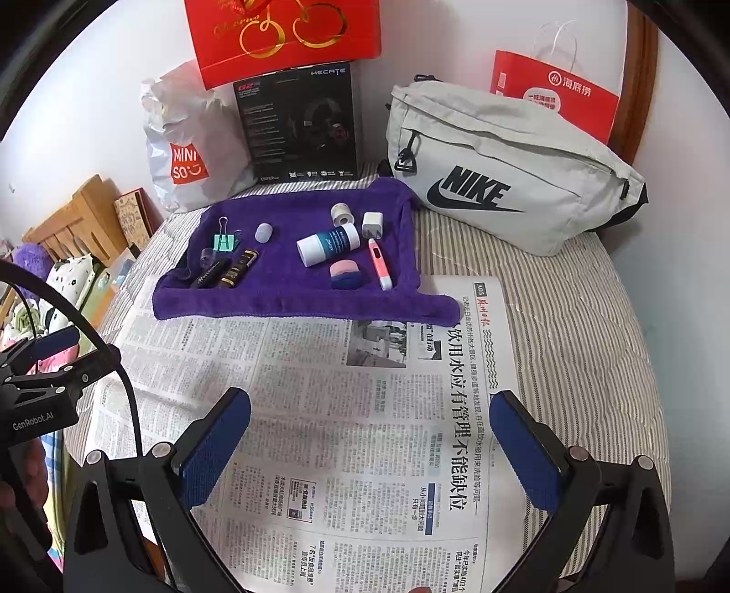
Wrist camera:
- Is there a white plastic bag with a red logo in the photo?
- Yes, there is a white plastic bag with a red logo.
- How far does the point at x=208, y=467 lie from the point of view of this shot? Round it. Reply in plain English.
- The depth of the point at x=208, y=467 is 3 in.
- depth of the pale cap at x=263, y=231
Round it. Reply in plain English.
- The camera is separated from the pale cap at x=263, y=231 by 15 in.
- Find the depth of the newspaper at x=319, y=410. Round it. Reply in plain English.
- The newspaper at x=319, y=410 appears at a camera distance of 10 in.
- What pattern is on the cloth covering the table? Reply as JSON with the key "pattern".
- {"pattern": "stripes"}
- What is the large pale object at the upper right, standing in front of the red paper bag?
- A Nike bag
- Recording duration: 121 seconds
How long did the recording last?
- 121 seconds
